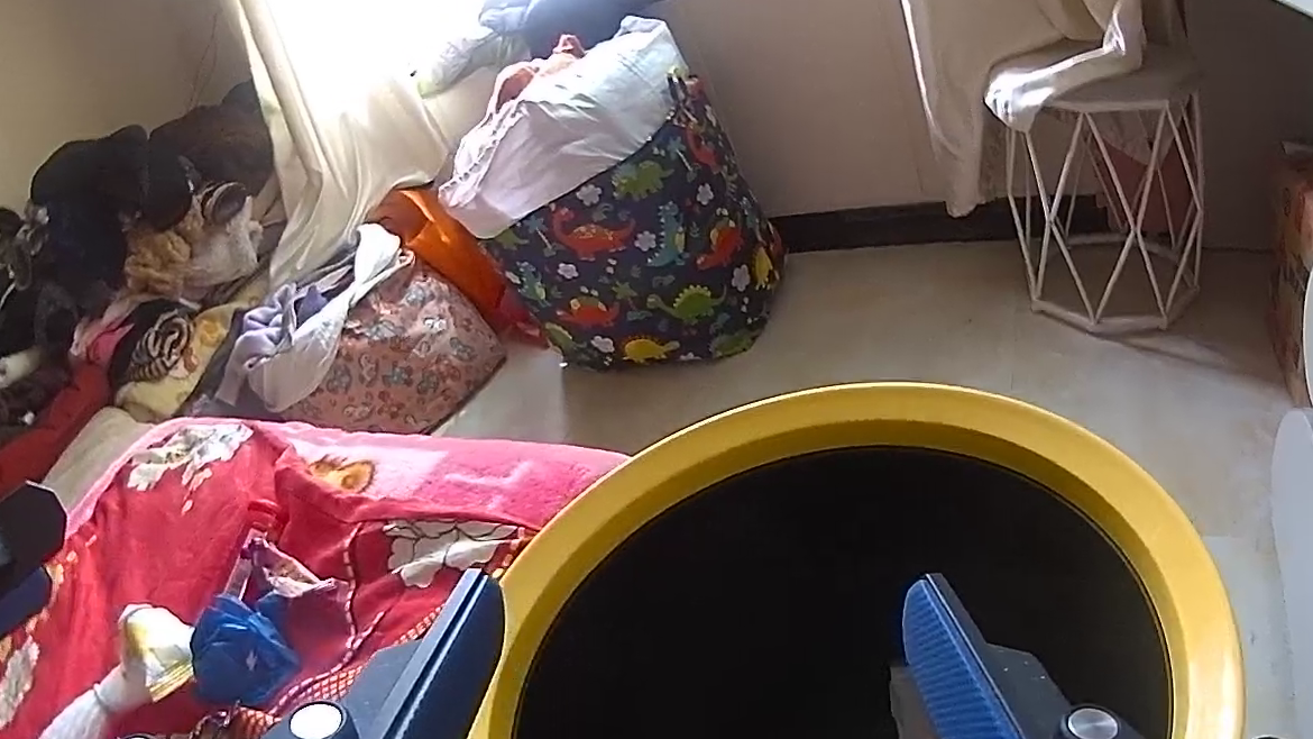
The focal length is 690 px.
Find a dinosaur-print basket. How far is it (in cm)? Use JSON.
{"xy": [655, 262], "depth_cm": 118.2}
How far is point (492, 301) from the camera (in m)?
1.701
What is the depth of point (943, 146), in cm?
107.5
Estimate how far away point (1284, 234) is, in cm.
74.8
